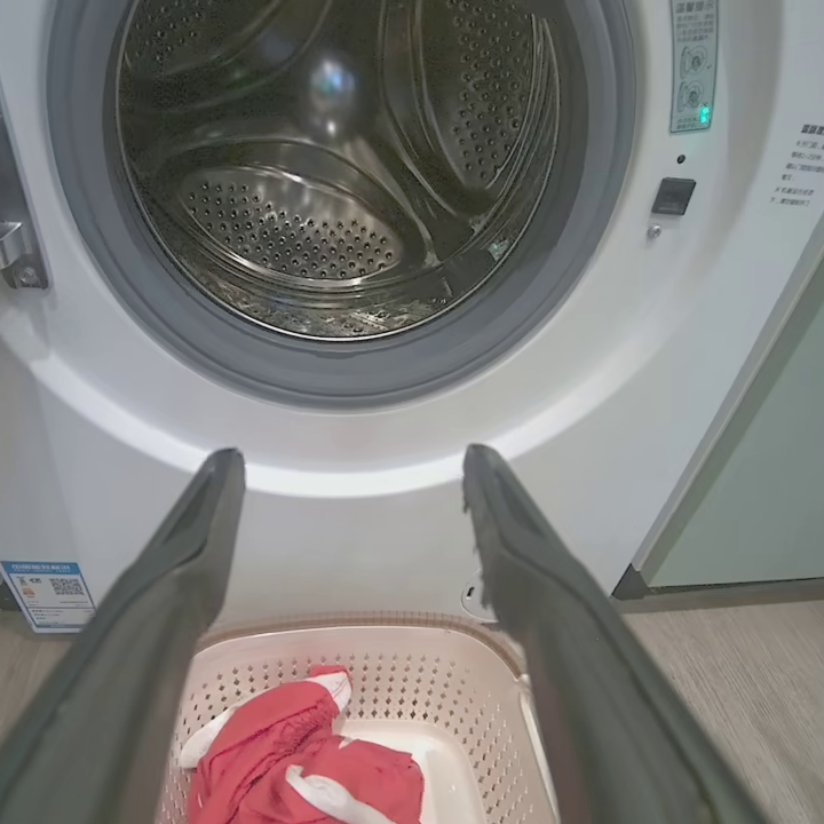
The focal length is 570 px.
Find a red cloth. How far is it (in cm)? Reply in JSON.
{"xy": [272, 739], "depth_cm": 41.8}
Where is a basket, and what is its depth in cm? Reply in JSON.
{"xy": [441, 707], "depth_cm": 52.3}
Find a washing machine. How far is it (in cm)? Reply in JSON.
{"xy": [74, 242], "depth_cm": 34.5}
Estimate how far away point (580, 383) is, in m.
0.436
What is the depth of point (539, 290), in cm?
38.9
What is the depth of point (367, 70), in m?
0.643
